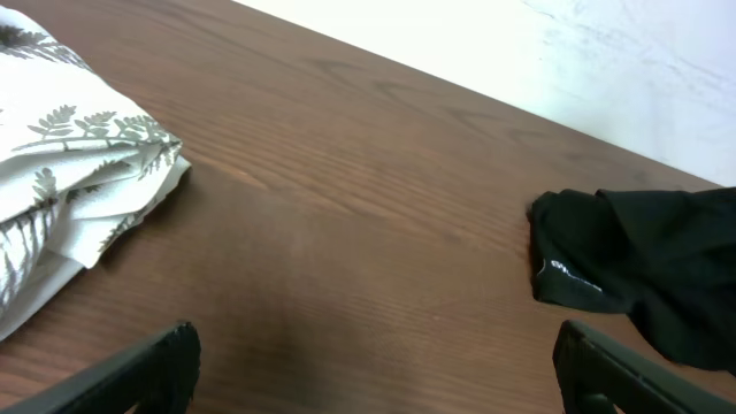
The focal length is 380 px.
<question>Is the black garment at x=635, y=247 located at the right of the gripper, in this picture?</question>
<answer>Yes.</answer>
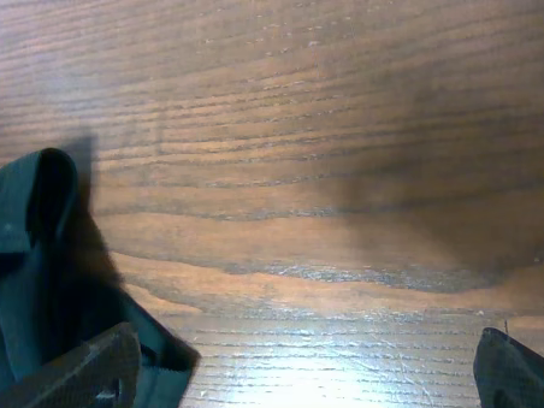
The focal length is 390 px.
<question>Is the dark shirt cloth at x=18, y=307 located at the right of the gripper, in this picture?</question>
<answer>No.</answer>
